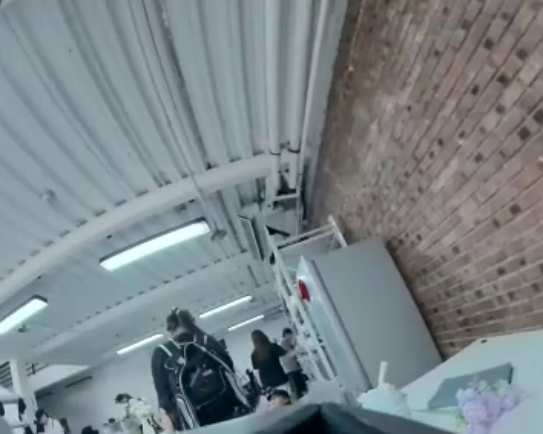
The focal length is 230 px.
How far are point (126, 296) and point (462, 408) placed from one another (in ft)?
14.922

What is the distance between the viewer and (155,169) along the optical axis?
220.7 centimetres

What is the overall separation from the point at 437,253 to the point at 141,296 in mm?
4306

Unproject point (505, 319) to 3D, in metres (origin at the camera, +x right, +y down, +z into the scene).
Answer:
(0.997, 0.376, 0.608)

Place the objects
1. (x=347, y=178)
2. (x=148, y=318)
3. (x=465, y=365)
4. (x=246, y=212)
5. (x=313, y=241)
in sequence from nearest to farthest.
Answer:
(x=465, y=365)
(x=347, y=178)
(x=313, y=241)
(x=246, y=212)
(x=148, y=318)

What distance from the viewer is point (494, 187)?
2.152 feet

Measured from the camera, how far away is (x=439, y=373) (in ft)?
1.822

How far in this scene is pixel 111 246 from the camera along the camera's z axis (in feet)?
8.645

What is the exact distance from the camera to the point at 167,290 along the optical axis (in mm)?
3769

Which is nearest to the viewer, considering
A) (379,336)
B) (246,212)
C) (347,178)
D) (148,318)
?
(379,336)

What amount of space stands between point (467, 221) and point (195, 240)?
3180 millimetres

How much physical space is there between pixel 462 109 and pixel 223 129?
187.3 cm

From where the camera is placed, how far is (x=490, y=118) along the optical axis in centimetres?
62.6

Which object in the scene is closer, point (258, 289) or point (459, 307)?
point (459, 307)

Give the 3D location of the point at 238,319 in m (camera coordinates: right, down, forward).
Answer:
(-0.761, 2.117, 4.590)

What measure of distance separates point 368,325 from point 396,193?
0.801 metres

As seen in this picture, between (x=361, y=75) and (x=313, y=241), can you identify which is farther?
(x=313, y=241)

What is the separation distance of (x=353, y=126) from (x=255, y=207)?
1.661 m

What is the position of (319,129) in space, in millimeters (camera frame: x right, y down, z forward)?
(395, -774, 2031)

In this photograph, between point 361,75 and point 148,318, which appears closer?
point 361,75

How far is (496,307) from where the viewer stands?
661 mm

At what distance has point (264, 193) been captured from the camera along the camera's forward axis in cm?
302.9

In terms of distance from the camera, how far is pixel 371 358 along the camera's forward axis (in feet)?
3.260
